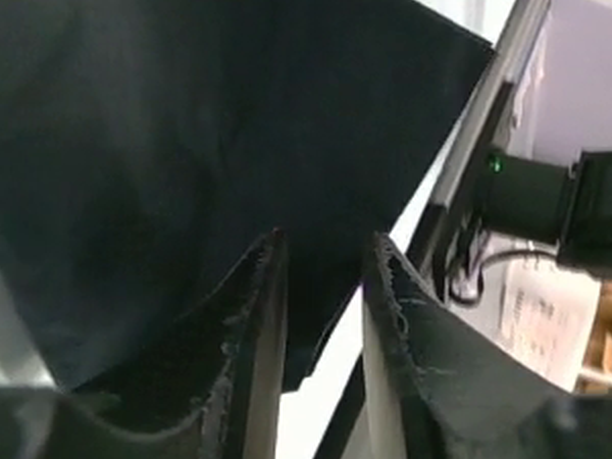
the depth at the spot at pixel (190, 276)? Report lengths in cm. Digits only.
18.8

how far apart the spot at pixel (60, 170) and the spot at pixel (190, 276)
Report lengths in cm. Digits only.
4.8

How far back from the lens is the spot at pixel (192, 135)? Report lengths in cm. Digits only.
18.0

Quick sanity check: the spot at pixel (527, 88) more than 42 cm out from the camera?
yes

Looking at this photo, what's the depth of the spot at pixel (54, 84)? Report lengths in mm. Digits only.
142

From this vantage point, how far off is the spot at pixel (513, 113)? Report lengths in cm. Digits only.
67.3

